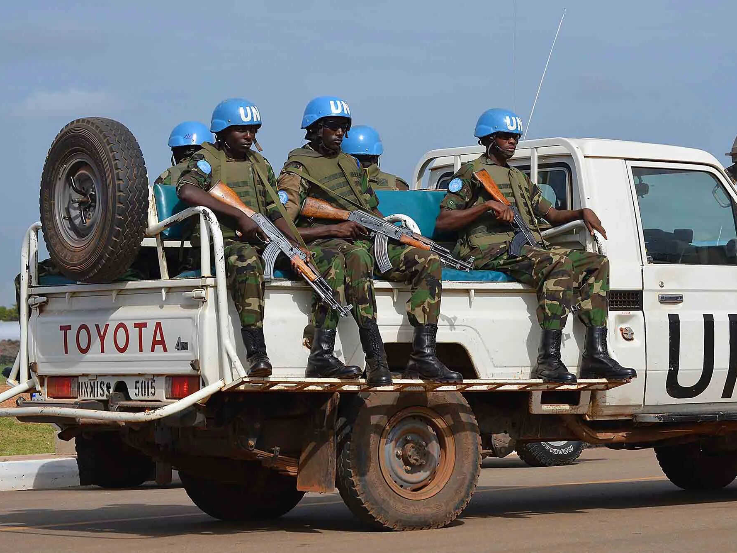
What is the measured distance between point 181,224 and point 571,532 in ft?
9.59

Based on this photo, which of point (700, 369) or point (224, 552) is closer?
point (224, 552)

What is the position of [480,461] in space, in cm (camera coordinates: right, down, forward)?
(69, 113, 787)

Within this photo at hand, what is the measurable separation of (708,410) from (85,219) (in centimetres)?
431

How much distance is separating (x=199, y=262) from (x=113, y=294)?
1.77 ft

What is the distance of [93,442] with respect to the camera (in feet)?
33.2

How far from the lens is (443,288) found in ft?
25.1

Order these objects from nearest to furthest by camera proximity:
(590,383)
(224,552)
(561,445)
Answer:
(224,552)
(590,383)
(561,445)

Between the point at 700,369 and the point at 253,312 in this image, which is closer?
the point at 253,312

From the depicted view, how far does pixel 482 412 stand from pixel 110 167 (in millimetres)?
2825

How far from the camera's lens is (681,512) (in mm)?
8643

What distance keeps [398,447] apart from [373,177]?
11.3 feet

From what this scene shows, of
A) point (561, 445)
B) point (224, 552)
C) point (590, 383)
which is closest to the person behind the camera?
point (224, 552)

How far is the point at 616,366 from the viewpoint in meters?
8.11

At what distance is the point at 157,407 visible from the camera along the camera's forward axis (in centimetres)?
712

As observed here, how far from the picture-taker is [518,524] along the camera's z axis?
8.03m

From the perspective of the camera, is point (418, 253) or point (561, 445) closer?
point (418, 253)

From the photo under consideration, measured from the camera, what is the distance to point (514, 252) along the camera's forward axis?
26.9ft

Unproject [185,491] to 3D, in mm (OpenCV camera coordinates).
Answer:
(-1624, 1907, 11415)

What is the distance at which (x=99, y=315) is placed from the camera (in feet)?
24.8

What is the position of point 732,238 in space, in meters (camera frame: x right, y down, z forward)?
(2.55, -0.27, 9.00)

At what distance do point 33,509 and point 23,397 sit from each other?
1953mm

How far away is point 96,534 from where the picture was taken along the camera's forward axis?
782 cm
